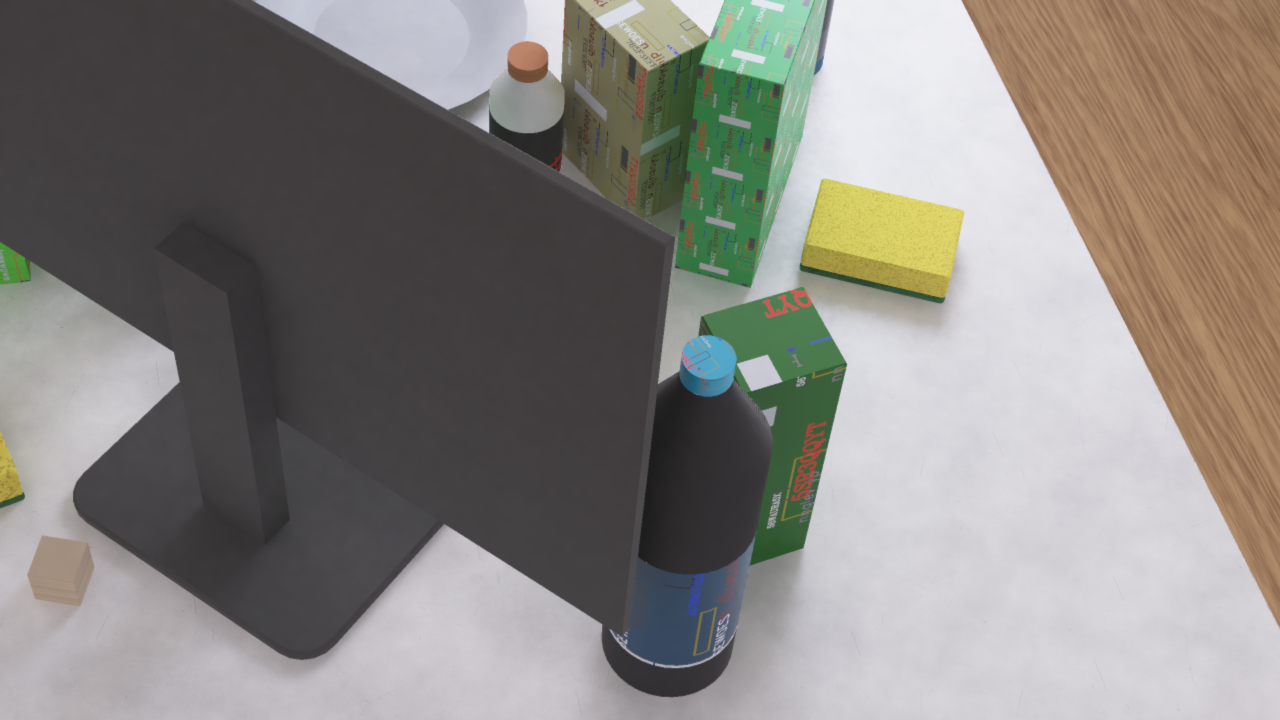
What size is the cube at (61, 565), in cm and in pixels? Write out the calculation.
Real size ≈ 4.1 cm
Edge pixels: (55, 601), (66, 539)
Size in pixels = √((66 - 55)² + (601 - 539)²) = 63 px
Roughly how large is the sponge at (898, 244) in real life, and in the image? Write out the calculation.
Real size ≈ 11.1 cm
Edge pixels: (809, 223), (954, 257)
Size in pixels = √((954 - 809)² + (257 - 223)²) = 149 px
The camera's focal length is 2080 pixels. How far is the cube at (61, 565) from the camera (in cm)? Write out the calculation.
Depth = focal length × real size / size in pixels = 2080 × 4.1 / 63 = 135.4 cm
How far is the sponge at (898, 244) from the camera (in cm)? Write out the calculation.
Depth = focal length × real size / size in pixels = 2080 × 11.1 / 149 = 155.0 cm
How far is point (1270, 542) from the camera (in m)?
2.521
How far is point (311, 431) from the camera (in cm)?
129.9
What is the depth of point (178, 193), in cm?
119.2
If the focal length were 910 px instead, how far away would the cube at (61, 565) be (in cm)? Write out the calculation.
Depth = focal length × real size / size in pixels = 910 × 4.1 / 63 = 59.2 cm
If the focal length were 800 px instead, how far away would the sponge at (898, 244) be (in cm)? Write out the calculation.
Depth = focal length × real size / size in pixels = 800 × 11.1 / 149 = 59.6 cm
